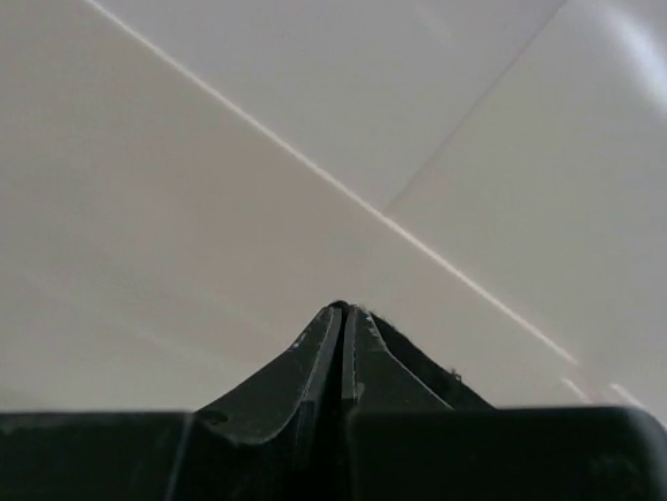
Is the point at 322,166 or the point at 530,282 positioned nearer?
the point at 322,166

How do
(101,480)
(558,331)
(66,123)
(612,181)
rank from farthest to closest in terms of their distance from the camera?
(558,331), (612,181), (66,123), (101,480)

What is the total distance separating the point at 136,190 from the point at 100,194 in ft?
0.139

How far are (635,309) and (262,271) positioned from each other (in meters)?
0.627

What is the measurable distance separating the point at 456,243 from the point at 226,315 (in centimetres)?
36.2

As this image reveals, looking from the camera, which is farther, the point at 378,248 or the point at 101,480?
the point at 378,248

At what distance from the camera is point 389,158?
0.742 m

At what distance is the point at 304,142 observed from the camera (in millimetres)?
705

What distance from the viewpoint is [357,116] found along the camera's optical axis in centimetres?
70.8

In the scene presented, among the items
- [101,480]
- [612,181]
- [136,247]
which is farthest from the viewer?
[612,181]

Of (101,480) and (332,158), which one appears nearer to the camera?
(101,480)

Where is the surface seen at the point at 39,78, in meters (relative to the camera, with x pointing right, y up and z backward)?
(-0.323, 0.189, -0.593)

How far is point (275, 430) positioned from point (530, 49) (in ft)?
2.397

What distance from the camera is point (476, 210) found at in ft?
2.547

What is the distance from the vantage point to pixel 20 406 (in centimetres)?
75.6

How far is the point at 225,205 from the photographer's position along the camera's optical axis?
702 millimetres

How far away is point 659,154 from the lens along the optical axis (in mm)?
759

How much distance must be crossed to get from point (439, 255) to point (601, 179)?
266mm

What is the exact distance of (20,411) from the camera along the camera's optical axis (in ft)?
2.493

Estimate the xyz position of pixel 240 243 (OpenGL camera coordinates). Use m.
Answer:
(-0.127, 0.010, -0.728)

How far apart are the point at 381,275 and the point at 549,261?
265 millimetres

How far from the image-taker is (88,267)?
691mm

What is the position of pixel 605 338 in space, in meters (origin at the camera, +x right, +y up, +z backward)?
(0.471, -0.152, -0.877)
